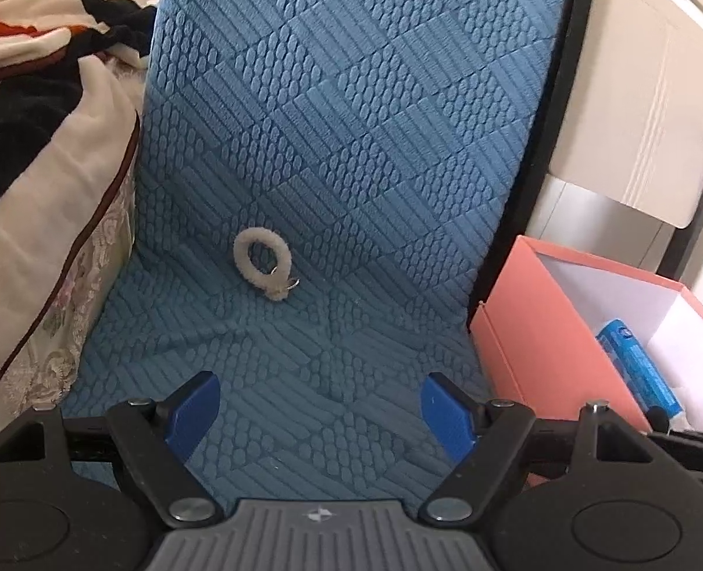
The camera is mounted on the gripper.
camera distance: pixel (x=218, y=528) less than pixel (x=560, y=81)?
yes

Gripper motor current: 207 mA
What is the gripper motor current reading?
The gripper motor current is 207 mA.

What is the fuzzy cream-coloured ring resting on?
It is resting on the blue quilted fabric.

In this picture, how far from the camera is pixel (x=99, y=205)?
I'd estimate 0.289 m.

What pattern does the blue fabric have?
It has a quilted pattern of diamond shapes, some filled with stripes and others with small rounded bumps.

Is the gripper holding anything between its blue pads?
No, there is nothing between the gripper's pads.

